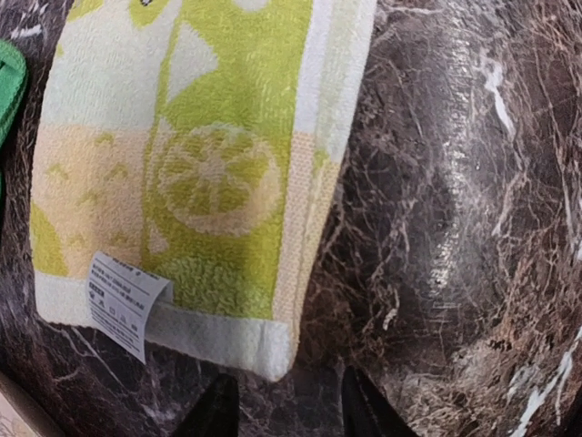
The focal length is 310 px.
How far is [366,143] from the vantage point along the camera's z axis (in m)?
0.094

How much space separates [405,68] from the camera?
0.089 m

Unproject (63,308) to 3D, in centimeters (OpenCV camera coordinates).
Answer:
(-8.5, 3.4, 9.7)

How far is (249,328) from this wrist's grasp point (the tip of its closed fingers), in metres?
0.024

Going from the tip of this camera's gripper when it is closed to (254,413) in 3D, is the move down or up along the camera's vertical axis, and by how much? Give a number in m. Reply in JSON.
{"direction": "down", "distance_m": 0.027}

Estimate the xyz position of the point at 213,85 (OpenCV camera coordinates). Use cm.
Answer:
(-2.2, -4.2, 9.0)

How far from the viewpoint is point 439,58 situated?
0.086 m

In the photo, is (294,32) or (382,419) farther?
(294,32)

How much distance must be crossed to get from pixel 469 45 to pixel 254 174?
0.087 m

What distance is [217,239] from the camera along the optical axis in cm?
9.4

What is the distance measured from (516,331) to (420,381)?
43mm

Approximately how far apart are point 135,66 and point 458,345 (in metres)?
0.153

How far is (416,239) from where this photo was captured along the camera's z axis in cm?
9.5

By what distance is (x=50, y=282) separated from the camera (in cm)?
9.5

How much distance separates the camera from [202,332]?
0.097m

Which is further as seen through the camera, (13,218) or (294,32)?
(13,218)

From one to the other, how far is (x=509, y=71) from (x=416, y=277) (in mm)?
81

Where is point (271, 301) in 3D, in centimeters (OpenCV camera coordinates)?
(-0.4, 2.5, 9.3)

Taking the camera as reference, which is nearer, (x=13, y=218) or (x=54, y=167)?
(x=54, y=167)

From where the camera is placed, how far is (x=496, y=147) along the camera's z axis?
8.6cm

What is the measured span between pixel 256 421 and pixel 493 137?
0.143 m

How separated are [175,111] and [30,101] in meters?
0.105

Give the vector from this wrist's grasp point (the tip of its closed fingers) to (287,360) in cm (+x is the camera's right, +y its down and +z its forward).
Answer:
(-0.1, -0.9, 0.1)

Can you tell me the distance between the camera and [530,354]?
9.0cm

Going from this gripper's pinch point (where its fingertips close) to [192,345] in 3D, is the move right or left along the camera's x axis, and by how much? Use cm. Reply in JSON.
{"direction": "left", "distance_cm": 3.4}

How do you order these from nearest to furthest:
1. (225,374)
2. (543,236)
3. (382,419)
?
(382,419) → (543,236) → (225,374)

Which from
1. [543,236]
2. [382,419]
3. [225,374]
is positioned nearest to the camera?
[382,419]
